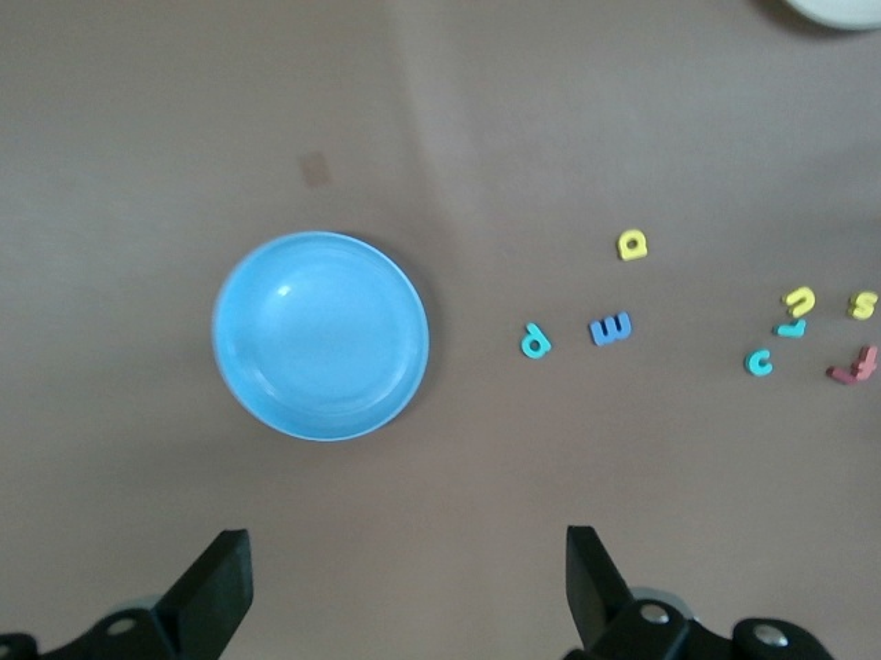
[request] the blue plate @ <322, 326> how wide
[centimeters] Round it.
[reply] 20 centimeters
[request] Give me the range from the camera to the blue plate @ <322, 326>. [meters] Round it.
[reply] 0.51 meters
